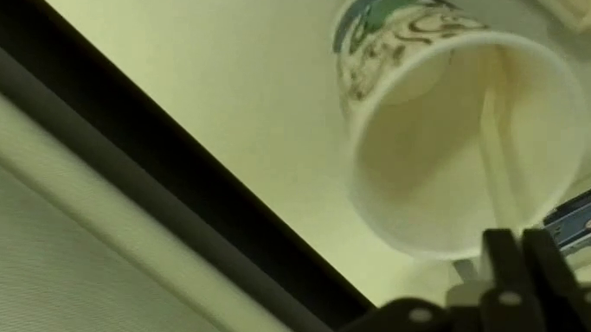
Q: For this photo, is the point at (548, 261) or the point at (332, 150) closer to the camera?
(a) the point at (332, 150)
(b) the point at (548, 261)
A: (b) the point at (548, 261)
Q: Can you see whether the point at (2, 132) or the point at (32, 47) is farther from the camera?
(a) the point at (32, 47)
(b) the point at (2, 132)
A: (a) the point at (32, 47)
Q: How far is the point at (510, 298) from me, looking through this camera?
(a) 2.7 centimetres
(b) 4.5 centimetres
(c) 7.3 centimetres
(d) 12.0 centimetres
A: (d) 12.0 centimetres
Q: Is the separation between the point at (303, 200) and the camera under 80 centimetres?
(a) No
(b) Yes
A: (b) Yes
